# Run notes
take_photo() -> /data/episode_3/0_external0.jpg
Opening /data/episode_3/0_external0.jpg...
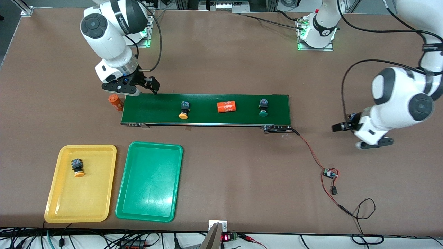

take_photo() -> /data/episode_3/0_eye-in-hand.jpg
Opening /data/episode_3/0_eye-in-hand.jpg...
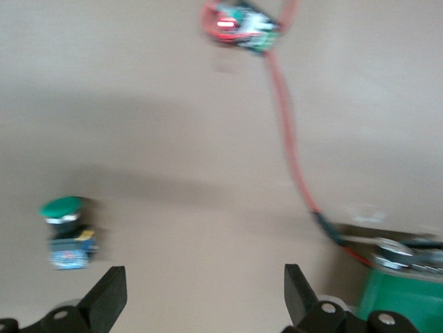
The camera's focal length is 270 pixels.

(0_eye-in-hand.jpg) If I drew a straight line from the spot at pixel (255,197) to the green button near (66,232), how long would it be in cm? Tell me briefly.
approx 21.6 cm
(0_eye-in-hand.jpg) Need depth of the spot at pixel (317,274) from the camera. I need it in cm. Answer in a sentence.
I'd say 34.8 cm.
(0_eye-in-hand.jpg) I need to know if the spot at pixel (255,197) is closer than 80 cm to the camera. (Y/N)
Y
